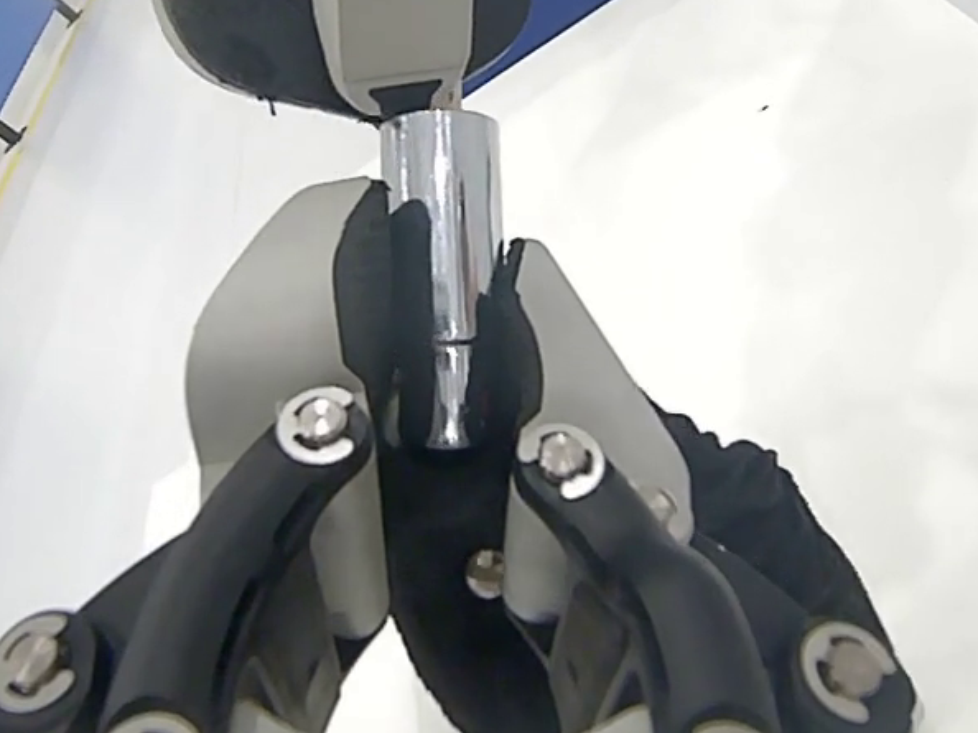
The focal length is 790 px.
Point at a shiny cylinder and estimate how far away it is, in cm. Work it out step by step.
Position in the image: (435, 154)
Opposite edges: (437, 109), (457, 449)
Span in pixels = √((457 - 437)² + (449 - 109)²) = 341 px
Real span ≈ 4.9 cm
Depth = focal length × real span / span in pixels = 790 × 4.9 / 341 = 11.4 cm
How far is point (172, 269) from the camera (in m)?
2.220
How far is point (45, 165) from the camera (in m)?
3.675
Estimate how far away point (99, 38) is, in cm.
451.8
